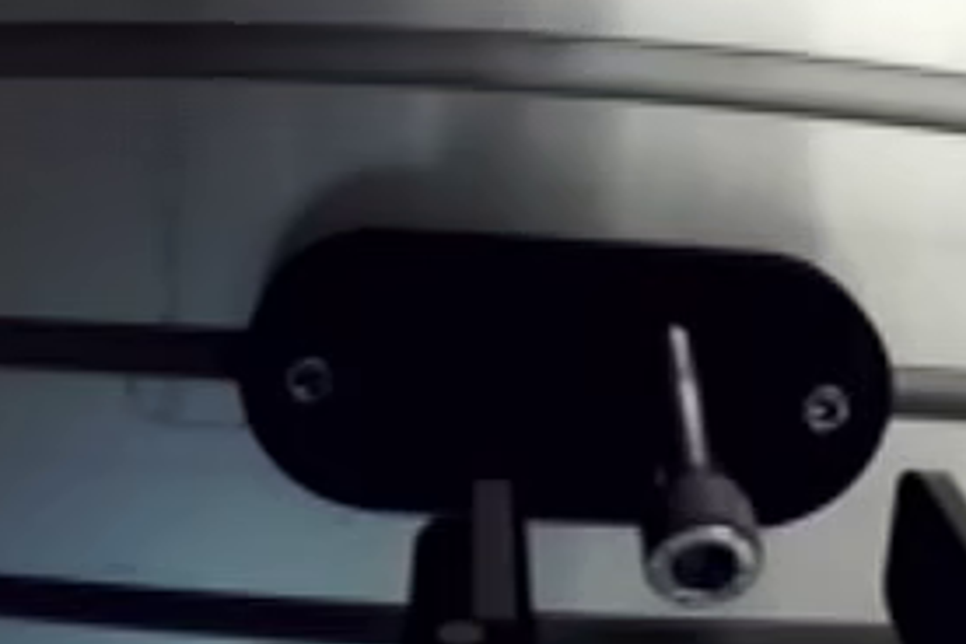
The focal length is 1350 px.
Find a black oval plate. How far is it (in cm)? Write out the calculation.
Position in the image: (435, 372)
Opposite edges: (239, 362), (889, 397)
Span in the image = √((889 - 239)² + (397 - 362)²) = 651 px
Actual span ≈ 10.4 cm
Depth = focal length × actual span / span in the image = 1350 × 10.4 / 651 = 21.6 cm
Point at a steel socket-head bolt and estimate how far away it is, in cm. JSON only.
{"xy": [691, 467], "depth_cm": 18.2}
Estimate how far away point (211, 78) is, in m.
0.202
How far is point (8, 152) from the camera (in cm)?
20.6
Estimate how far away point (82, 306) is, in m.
0.215
